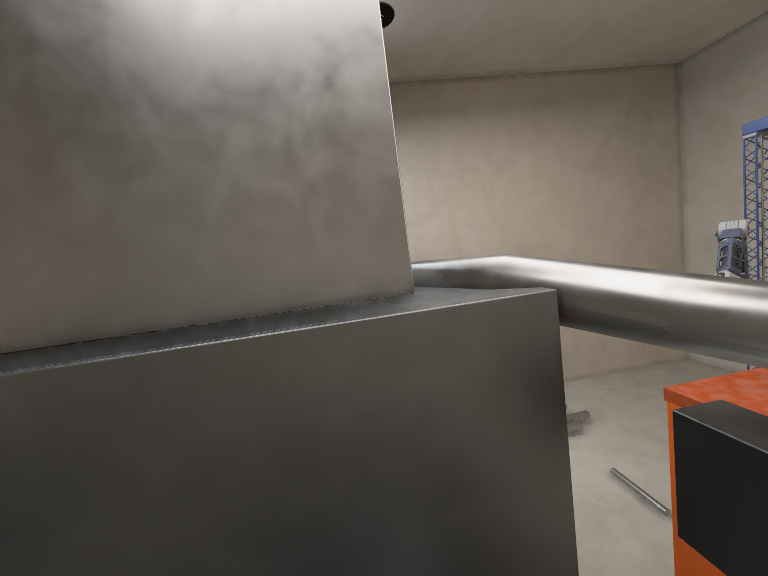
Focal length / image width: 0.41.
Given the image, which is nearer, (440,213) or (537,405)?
(537,405)

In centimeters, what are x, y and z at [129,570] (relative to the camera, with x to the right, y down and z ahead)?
(-21.3, 23.7, 27.9)

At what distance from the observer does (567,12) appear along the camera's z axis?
7.476ft

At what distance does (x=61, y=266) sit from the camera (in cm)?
35.5

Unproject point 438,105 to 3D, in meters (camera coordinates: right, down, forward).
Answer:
(0.488, -1.634, 2.976)

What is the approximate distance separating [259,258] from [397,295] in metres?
0.167

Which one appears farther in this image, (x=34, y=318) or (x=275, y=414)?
(x=34, y=318)

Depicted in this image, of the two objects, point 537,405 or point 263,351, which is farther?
point 537,405

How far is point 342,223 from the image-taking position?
1.284 ft

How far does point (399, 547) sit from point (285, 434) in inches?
6.09

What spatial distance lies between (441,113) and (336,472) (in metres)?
3.247

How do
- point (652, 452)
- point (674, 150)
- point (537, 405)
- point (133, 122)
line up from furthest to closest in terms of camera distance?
point (674, 150) > point (652, 452) > point (133, 122) > point (537, 405)

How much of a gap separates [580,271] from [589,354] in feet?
12.100

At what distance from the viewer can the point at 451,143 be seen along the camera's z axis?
3021 mm

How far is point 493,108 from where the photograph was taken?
3.046m

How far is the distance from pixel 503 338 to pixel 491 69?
336.1cm

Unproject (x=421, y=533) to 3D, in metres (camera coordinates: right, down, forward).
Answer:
(0.035, 0.231, 0.313)

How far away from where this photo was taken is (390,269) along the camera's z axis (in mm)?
404

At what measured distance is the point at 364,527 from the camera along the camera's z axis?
0.304m

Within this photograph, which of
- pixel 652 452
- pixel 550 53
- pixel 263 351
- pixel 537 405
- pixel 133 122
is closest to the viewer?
pixel 263 351

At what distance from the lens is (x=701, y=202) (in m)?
3.222

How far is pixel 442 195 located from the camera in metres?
3.050

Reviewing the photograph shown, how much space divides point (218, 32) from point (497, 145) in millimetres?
3167
